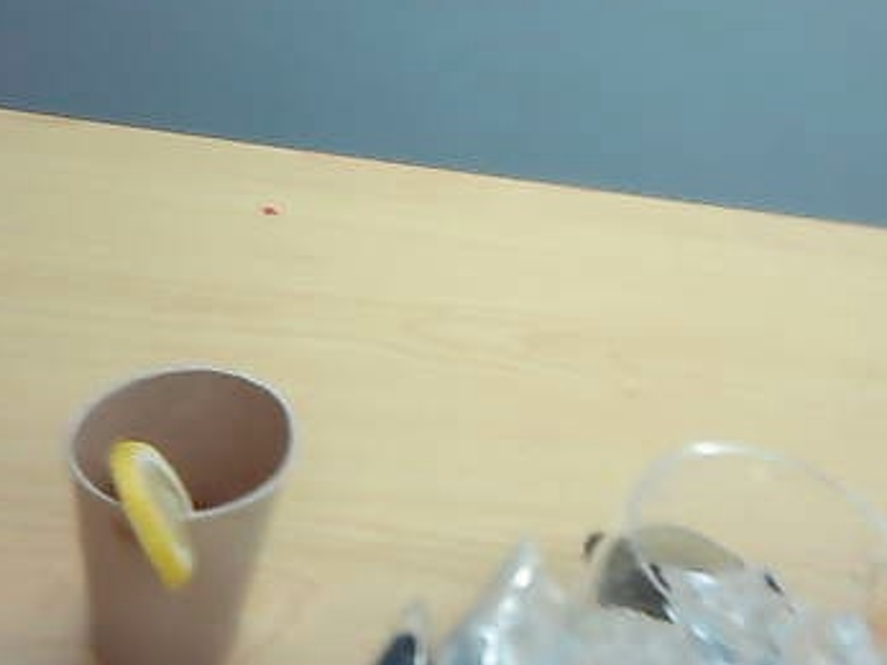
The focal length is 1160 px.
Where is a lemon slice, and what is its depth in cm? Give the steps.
Pixel: (152, 494)
Edge pixels: (130, 441), (190, 580)
Apparent size = √((190 - 130)² + (580 - 441)²) = 151 px
Physical size ≈ 4.6 cm
Depth = focal length · physical size / apparent size = 1160 · 4.6 / 151 = 35.3 cm
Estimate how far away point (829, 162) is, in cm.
170.2
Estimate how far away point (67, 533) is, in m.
0.463
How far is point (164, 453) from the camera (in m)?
0.428
